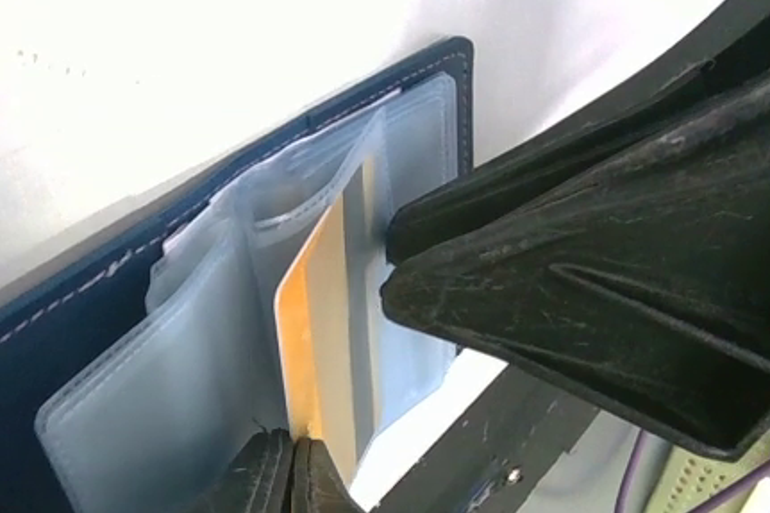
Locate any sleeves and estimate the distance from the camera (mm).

<317, 317>, 153 millimeters

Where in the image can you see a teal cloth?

This image doesn't seem to have a teal cloth in it.

